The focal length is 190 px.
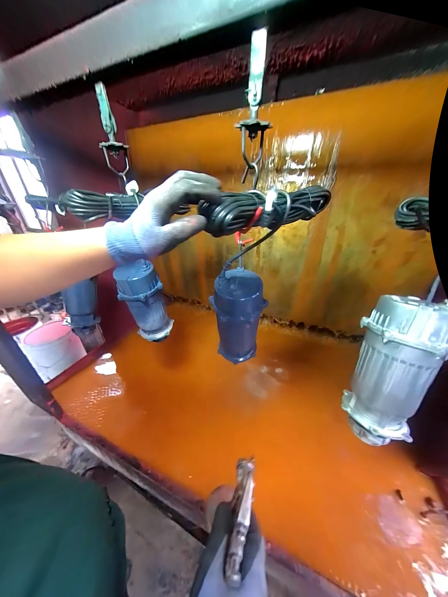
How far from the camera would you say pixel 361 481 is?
0.808 m

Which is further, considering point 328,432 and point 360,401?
point 328,432

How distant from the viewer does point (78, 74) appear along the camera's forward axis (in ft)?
1.470

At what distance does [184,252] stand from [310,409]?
4.261ft

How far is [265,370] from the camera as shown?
1313 mm

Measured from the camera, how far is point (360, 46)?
820 mm

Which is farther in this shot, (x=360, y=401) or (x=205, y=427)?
(x=205, y=427)

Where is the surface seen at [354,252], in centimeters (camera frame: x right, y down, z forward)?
(71.3, -25.0, 104.1)

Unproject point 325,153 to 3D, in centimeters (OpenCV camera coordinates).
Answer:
(51.7, -74.1, 97.3)

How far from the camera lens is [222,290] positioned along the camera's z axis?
0.509 metres

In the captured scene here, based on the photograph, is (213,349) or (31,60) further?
(213,349)

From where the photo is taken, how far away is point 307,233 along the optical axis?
109.4 centimetres

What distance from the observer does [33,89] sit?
506mm

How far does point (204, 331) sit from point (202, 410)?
1.944 feet

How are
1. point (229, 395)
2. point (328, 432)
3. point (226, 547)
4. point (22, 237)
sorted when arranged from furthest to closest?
point (229, 395)
point (328, 432)
point (22, 237)
point (226, 547)

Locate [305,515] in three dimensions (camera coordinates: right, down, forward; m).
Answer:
(0.324, 0.864, 0.759)

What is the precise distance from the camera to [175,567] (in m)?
0.846

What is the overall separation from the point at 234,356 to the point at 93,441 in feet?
2.735

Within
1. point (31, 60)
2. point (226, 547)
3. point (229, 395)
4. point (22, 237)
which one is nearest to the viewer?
point (226, 547)

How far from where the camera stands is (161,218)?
261 millimetres

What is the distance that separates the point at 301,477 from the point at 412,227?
1073 mm

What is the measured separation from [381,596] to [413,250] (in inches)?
50.28

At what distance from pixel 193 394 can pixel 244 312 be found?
91.8cm
